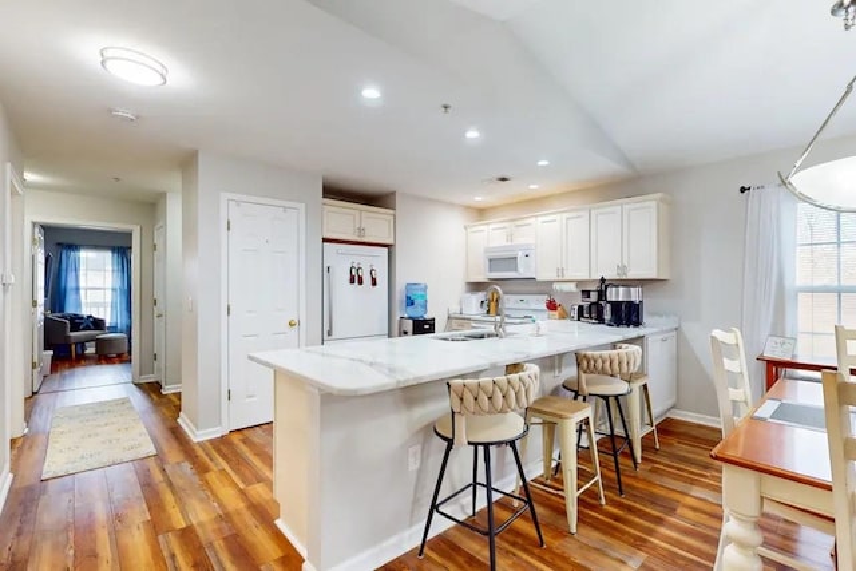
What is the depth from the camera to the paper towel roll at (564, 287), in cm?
471.9
